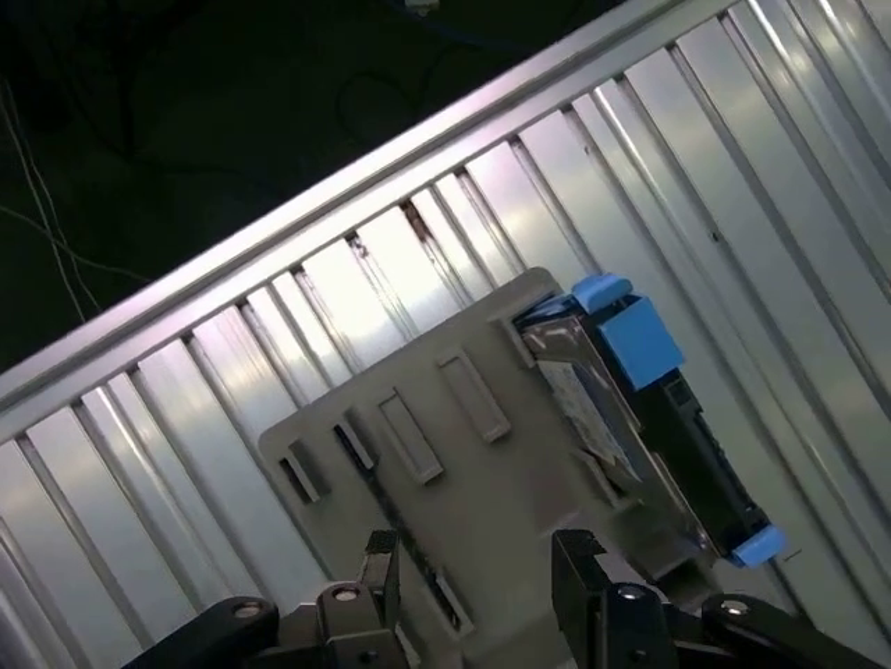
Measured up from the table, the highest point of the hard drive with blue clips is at 0.164 m.
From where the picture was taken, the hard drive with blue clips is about 0.192 m away.
